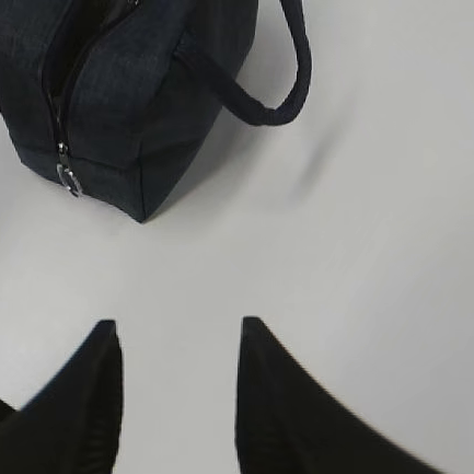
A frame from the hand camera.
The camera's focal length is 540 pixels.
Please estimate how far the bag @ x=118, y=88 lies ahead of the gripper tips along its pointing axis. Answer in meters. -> 0.222
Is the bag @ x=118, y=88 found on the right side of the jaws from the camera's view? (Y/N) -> N
